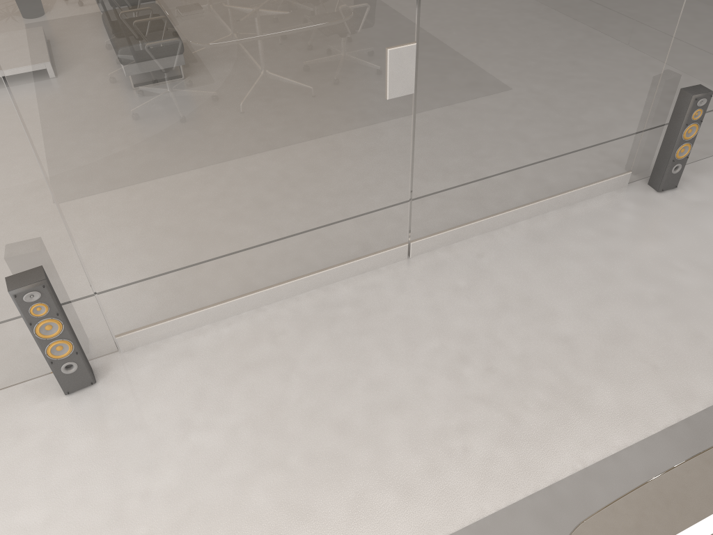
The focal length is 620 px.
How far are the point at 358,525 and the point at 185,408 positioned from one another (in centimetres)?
102

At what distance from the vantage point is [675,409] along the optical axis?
2.89 metres

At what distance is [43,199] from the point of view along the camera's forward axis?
2.58 m

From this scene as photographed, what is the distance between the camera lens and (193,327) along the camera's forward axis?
3344mm

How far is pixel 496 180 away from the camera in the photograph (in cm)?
367

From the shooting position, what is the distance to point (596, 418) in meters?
2.87

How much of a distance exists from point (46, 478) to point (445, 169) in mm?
2480

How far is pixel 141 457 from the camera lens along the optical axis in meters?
2.77

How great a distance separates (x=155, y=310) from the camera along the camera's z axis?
317 cm

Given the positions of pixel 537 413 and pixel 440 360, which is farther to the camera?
pixel 440 360

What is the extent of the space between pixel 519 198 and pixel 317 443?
2.01 m

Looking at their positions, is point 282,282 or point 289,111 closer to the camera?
point 289,111

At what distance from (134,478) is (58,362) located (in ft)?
2.19

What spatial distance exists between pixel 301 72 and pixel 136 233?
1057 millimetres

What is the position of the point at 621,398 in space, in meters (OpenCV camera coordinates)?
(1.26, 0.63, 2.95)

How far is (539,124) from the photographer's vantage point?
3.54 metres

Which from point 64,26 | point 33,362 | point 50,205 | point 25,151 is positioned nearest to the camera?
point 64,26

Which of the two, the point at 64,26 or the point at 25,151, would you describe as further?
the point at 25,151

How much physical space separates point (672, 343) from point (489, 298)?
3.15ft

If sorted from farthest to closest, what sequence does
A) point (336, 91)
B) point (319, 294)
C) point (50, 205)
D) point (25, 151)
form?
point (319, 294) → point (336, 91) → point (50, 205) → point (25, 151)

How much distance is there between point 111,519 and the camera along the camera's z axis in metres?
2.56

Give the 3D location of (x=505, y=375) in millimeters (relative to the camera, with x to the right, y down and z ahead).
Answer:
(742, 538, 3067)

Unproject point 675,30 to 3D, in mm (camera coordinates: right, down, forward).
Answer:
(1829, -1361, 3545)
